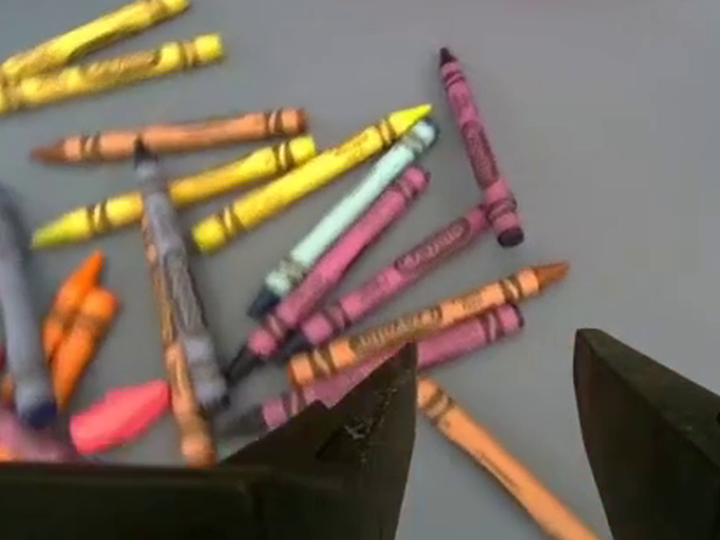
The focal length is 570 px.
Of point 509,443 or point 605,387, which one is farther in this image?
point 509,443

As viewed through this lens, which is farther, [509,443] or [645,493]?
[509,443]

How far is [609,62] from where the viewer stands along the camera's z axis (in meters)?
0.211

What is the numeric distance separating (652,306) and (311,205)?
4.56 inches

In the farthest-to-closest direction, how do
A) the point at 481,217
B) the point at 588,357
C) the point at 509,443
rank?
1. the point at 481,217
2. the point at 509,443
3. the point at 588,357

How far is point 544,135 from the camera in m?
0.198

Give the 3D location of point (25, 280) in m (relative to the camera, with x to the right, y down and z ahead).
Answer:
(-0.099, 0.003, 0.181)

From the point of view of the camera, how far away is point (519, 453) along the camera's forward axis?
0.157 meters

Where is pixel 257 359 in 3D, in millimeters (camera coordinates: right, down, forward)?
(-29, 25, 168)

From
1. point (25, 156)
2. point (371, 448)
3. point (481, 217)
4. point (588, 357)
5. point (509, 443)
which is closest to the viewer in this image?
point (371, 448)

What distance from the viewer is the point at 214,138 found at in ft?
0.656

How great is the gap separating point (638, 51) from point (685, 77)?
0.021m

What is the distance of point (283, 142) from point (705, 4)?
18.7 centimetres

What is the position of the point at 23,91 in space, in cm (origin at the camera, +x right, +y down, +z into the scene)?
(-11.6, -6.2, 21.1)

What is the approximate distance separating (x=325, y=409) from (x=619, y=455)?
1.73 inches

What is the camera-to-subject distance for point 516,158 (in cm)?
19.5

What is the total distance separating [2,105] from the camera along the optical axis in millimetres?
211

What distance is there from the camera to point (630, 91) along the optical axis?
0.671 feet

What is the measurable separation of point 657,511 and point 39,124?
0.223 m

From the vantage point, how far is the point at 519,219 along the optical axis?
7.31 inches

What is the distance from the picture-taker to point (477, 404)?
16.3 cm

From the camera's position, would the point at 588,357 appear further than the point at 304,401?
No

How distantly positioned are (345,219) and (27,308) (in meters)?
0.093
